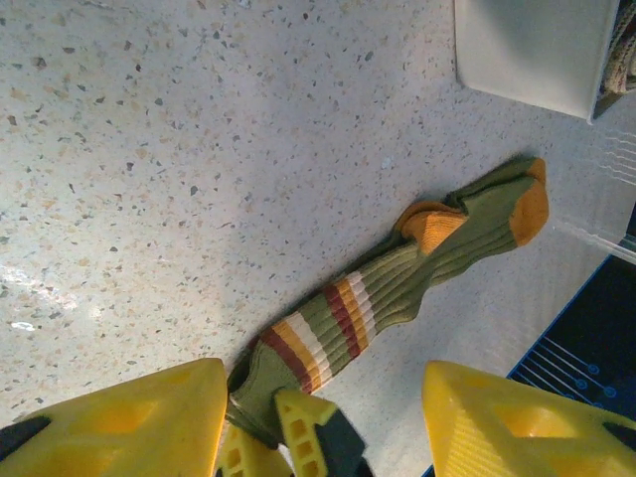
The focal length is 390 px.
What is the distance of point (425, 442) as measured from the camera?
0.587 m

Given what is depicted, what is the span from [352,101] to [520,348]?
63.5 centimetres

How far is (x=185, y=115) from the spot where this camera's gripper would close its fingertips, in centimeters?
11.1

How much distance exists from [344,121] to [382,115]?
0.088 ft

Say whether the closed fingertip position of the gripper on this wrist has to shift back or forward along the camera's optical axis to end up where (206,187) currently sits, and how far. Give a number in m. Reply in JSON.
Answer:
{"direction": "forward", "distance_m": 0.075}

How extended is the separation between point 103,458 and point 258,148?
0.454 feet

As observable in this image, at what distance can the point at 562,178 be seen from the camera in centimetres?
41.5

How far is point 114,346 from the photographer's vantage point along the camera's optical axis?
178 mm

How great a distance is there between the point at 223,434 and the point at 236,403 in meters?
0.041

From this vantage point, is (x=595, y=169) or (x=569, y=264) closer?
(x=595, y=169)

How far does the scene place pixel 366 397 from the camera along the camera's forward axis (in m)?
0.376

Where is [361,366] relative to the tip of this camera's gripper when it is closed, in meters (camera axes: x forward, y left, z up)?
(0.244, -0.036, -0.077)

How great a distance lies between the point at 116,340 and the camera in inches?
6.97

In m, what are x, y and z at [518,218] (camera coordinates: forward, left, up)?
(0.350, -0.182, 0.018)

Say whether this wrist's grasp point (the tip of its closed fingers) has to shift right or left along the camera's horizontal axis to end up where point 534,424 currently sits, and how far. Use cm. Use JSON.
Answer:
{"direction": "right", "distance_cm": 3.8}

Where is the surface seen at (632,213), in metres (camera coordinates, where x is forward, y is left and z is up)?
(0.718, -0.591, 0.047)

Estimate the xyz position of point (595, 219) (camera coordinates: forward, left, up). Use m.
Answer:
(0.572, -0.415, 0.028)

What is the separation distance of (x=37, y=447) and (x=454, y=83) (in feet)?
0.820

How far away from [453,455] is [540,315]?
2.220 ft

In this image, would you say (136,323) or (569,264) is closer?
(136,323)

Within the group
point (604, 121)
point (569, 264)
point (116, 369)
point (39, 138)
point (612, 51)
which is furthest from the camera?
point (569, 264)

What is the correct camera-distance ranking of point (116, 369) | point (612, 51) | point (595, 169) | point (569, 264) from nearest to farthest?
point (612, 51)
point (116, 369)
point (595, 169)
point (569, 264)

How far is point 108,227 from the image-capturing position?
0.151 m

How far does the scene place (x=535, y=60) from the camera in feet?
0.598

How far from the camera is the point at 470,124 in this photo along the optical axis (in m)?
0.264

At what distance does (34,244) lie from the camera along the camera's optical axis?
0.452 ft
